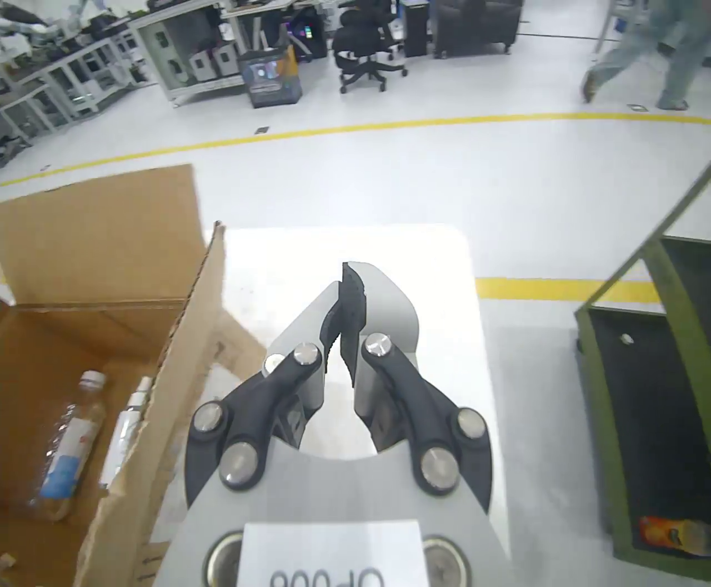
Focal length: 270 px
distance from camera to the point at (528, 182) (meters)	1.4
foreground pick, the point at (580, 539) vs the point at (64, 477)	point at (64, 477)
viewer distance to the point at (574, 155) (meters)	1.5
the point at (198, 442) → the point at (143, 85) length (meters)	5.9
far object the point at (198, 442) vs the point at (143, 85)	point at (143, 85)
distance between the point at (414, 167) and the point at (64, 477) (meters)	1.8
